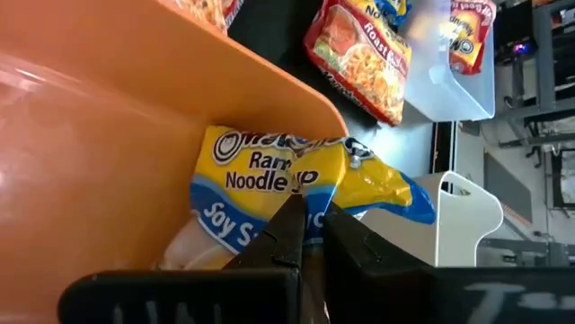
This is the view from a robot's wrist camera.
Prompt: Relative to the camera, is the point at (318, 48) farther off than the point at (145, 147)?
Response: yes

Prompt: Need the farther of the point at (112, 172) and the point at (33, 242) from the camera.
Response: the point at (112, 172)

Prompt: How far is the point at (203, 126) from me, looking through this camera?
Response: 0.18 meters

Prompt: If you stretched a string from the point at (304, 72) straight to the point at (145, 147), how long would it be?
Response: 0.15 meters

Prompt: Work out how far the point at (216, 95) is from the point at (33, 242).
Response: 0.11 meters

